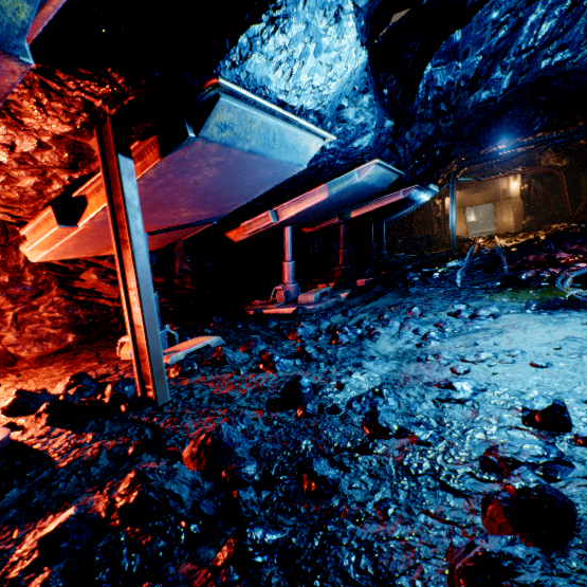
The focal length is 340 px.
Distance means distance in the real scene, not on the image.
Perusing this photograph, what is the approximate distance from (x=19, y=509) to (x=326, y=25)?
3.38 m

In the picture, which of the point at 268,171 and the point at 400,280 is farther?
the point at 400,280

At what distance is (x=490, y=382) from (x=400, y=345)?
4.28 ft

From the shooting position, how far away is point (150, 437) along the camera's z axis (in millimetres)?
2170

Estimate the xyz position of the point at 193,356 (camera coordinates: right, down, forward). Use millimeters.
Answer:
(-1080, 679, 3668)

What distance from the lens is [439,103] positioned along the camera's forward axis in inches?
232

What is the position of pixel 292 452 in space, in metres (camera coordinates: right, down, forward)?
(-0.01, 0.86, 1.86)

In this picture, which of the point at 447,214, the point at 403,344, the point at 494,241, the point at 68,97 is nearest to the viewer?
the point at 68,97

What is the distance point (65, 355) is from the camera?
189 inches

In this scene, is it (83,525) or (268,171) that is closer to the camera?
(83,525)

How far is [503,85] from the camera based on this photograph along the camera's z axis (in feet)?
18.0

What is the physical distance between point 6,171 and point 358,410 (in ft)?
10.4

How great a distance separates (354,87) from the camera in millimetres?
3534

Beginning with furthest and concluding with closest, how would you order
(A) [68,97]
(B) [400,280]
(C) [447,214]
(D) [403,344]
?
(C) [447,214], (B) [400,280], (D) [403,344], (A) [68,97]

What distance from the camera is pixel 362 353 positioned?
3.27 meters

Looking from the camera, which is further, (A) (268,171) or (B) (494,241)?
(B) (494,241)

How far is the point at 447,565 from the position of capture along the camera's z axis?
3.74 ft

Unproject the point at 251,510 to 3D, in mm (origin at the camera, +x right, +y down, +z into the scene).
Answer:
(-182, 936, 1483)

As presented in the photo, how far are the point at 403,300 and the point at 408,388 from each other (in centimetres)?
367

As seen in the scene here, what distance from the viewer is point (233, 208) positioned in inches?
163

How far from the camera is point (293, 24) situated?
2191 millimetres

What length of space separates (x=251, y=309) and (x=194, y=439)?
4.85 metres

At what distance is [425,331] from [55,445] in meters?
3.56
